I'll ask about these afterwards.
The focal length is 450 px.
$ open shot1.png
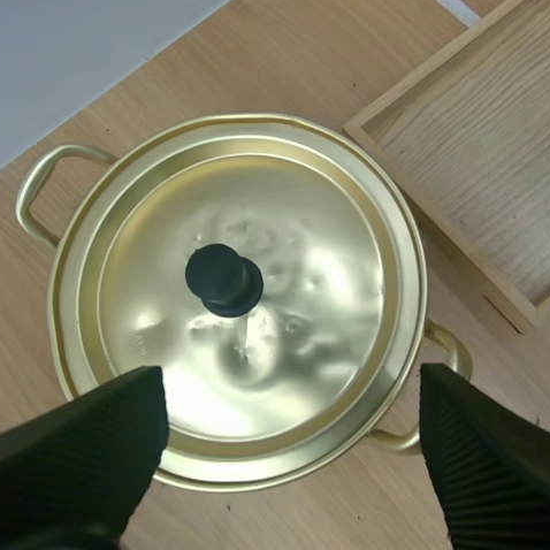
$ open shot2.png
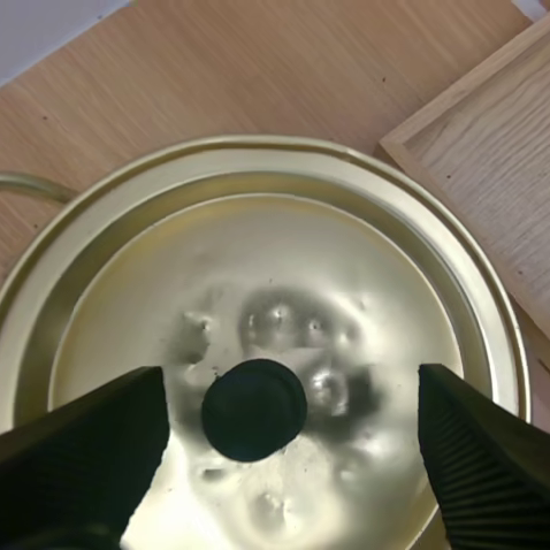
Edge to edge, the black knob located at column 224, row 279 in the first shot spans 0.9 in.
